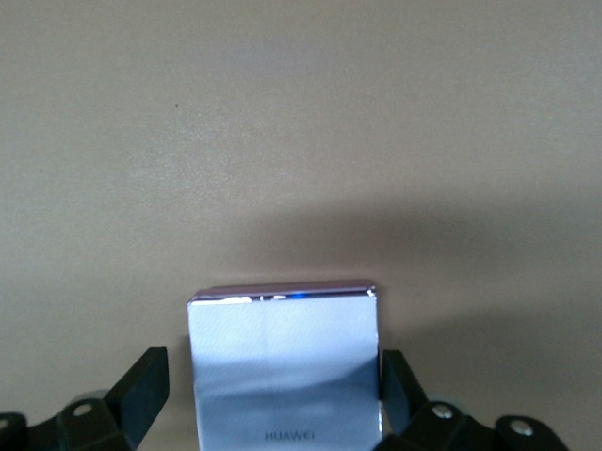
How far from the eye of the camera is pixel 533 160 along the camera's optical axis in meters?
0.15

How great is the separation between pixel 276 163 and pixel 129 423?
108 millimetres

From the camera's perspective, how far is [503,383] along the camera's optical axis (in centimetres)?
15.5

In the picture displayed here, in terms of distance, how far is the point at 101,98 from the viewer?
0.16 meters

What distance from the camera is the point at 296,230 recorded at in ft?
0.51

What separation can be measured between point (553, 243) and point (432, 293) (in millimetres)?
53

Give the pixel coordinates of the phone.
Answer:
(282, 362)

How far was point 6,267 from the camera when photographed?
0.547ft

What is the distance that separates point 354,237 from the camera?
0.15 m

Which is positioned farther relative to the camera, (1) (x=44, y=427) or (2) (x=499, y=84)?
(2) (x=499, y=84)

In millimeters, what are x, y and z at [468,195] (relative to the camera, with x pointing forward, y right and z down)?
(151, 70, -13)

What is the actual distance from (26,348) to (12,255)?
0.145 ft

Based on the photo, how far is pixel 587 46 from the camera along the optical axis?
0.14 m

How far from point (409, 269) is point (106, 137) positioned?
0.470 ft

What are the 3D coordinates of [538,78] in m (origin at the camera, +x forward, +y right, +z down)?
(0.146, 0.096, -0.059)

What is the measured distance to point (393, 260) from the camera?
0.15m

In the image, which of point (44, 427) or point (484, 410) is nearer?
point (44, 427)
